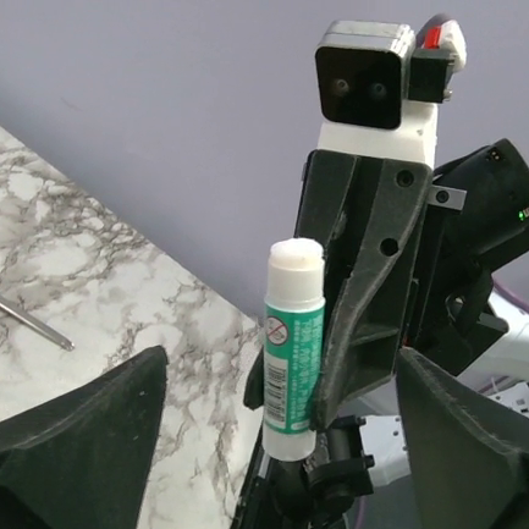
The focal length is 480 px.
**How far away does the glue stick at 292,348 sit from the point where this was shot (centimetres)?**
15 cm

